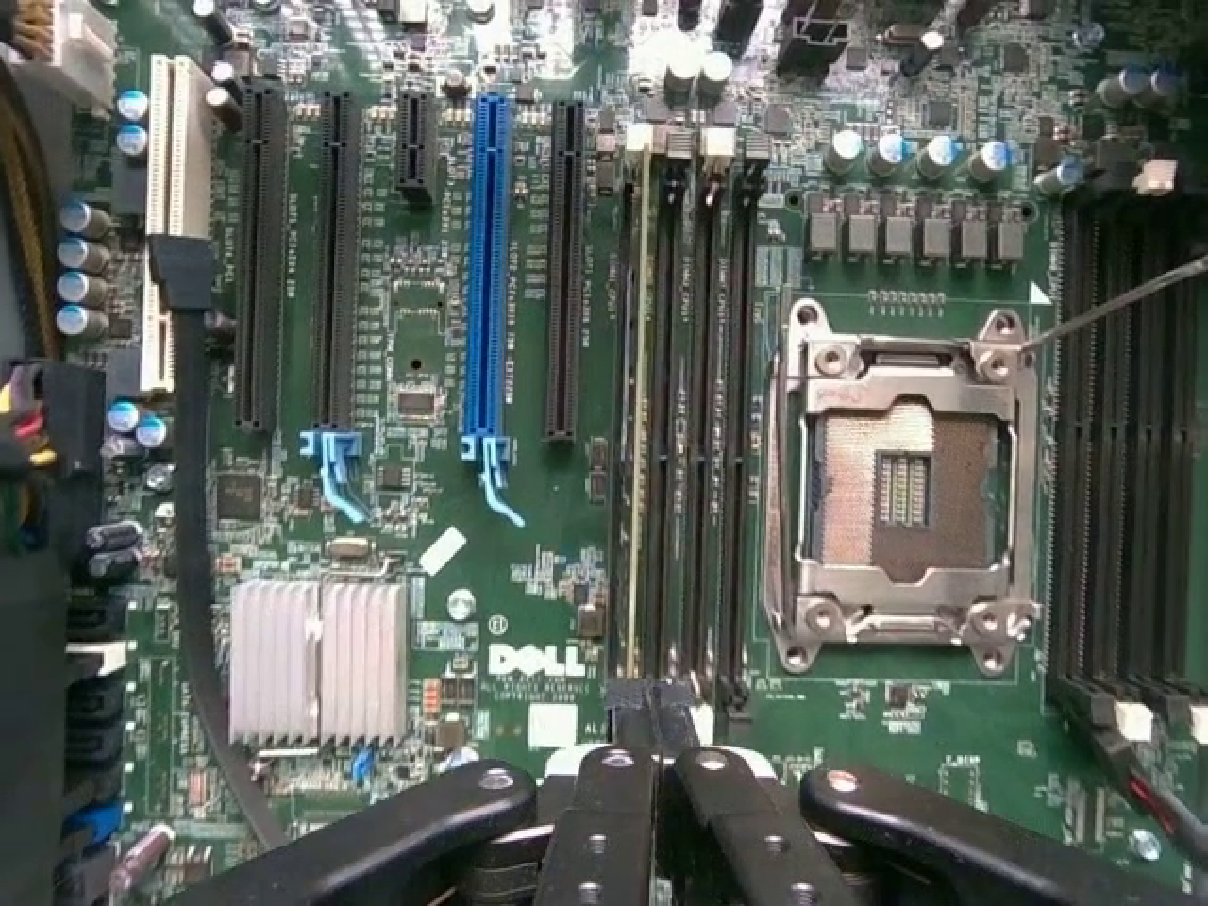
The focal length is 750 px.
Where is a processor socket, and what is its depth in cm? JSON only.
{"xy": [899, 518], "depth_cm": 20.6}
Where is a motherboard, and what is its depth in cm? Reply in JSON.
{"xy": [631, 321], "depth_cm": 20.2}
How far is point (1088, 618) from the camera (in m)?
0.208
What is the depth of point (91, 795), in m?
0.193
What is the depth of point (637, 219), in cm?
19.7
